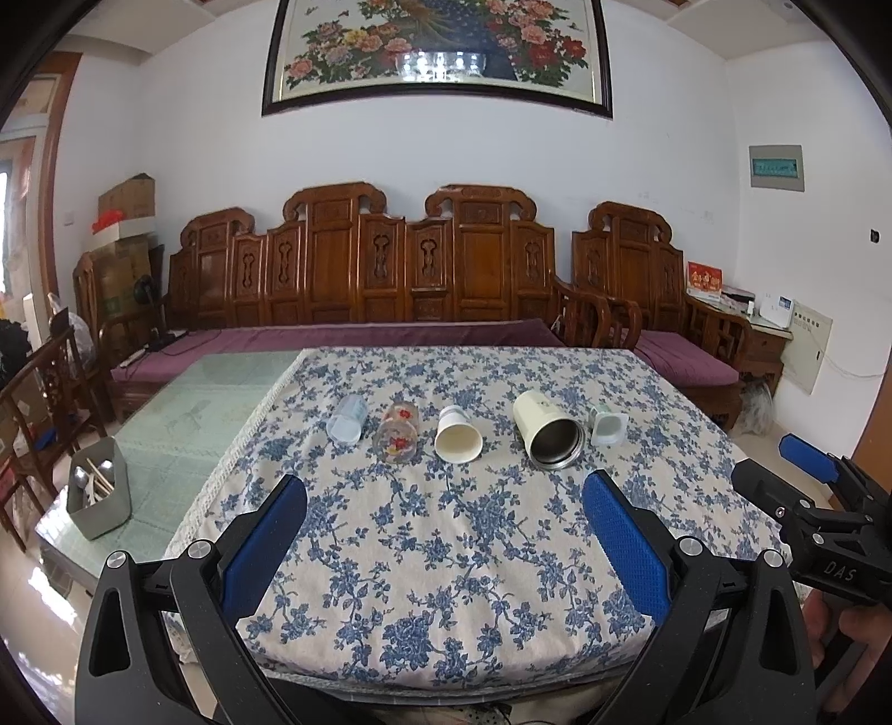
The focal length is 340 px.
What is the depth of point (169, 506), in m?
0.37
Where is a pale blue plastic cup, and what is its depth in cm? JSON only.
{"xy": [347, 419], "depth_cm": 53.3}
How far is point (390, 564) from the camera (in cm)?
34.4
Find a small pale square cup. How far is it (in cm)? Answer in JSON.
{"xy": [606, 427], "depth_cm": 53.8}
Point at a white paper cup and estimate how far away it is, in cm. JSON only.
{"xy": [457, 435], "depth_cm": 50.3}
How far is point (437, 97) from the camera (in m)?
1.24
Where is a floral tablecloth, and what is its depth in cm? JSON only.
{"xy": [446, 547], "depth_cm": 37.2}
